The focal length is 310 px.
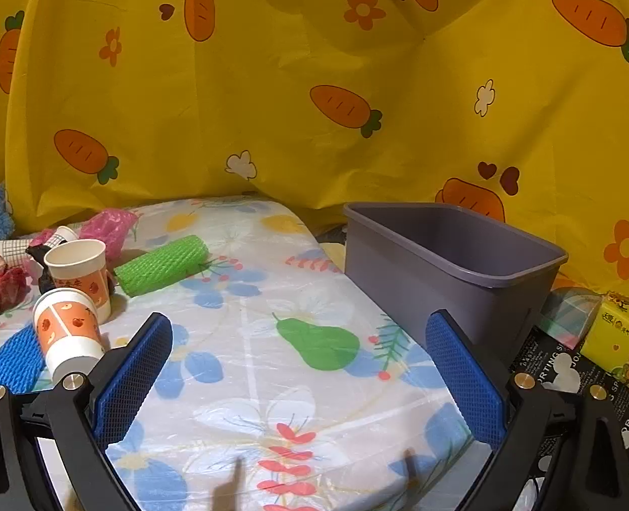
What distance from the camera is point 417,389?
0.732 ft

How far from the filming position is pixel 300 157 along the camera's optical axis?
0.613 m

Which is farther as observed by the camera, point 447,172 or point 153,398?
point 447,172

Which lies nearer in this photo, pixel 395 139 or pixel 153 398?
pixel 153 398

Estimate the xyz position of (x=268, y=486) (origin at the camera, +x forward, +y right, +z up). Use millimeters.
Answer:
(152, -25, -143)

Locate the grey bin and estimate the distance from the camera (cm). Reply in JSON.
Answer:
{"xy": [450, 264], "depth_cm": 22.4}

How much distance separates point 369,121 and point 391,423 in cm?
59.0

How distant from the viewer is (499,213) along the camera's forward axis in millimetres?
499

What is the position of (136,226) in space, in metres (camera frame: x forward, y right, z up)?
(0.493, -0.319, 0.048)

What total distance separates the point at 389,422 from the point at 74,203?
64.7 centimetres

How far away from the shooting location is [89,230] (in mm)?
335

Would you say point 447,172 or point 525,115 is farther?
point 447,172

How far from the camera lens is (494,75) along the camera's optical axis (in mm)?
406

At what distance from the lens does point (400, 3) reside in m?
0.454

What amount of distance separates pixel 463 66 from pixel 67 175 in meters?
0.822

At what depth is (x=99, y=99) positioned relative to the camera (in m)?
0.445

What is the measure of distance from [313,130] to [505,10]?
463 millimetres

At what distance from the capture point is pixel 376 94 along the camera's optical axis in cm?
58.6

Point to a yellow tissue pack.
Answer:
[626,340]
